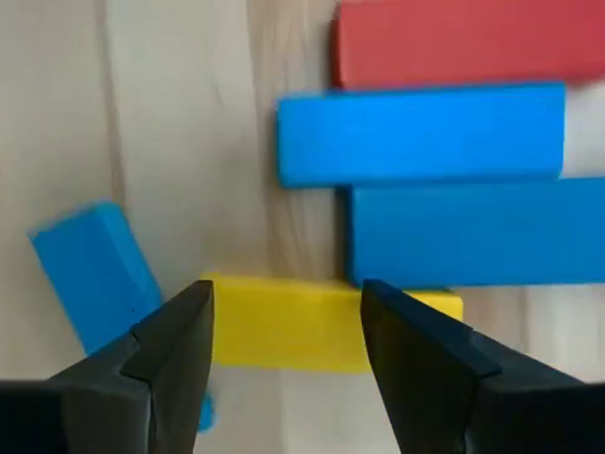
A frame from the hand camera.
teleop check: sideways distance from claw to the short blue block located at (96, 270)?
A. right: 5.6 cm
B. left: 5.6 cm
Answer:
B.
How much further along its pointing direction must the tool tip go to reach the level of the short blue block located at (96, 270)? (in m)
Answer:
0.015 m
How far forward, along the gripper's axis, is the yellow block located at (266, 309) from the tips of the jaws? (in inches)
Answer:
0.3 in
